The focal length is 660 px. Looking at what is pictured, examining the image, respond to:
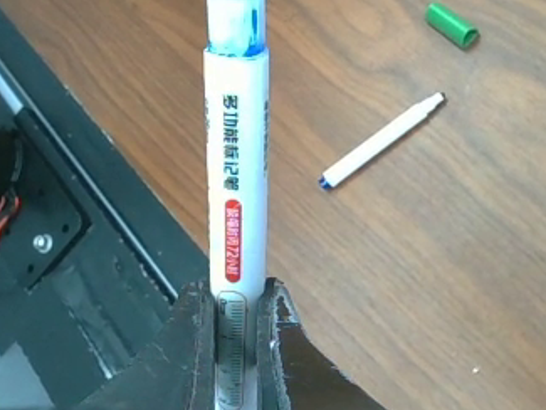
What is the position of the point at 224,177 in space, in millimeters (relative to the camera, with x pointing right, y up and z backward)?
(-9, 5, -121)

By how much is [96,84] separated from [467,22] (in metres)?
0.268

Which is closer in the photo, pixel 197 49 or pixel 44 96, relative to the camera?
pixel 197 49

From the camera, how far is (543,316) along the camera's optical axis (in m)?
0.328

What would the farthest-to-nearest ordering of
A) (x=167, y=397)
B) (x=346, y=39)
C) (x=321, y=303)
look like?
(x=346, y=39) > (x=321, y=303) > (x=167, y=397)

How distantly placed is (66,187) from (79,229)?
0.038 meters

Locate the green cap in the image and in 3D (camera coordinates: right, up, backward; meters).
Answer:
(452, 26), at (0.099, 0.099, -0.373)

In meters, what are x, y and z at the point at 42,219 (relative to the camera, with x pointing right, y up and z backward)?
(-0.166, -0.010, -0.469)

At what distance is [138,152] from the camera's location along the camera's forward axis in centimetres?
46.1

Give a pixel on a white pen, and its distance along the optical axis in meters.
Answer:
(236,141), 0.117 meters

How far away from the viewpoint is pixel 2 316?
1.540 ft

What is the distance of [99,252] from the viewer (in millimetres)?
452

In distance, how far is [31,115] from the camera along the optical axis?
513mm

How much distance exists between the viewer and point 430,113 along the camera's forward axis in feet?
1.236

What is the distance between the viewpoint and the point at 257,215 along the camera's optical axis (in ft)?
0.412

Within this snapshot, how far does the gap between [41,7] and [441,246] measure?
1.266 feet

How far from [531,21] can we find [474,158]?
8.2 centimetres

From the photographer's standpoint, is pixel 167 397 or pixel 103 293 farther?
pixel 103 293

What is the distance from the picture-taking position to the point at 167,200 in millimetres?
441
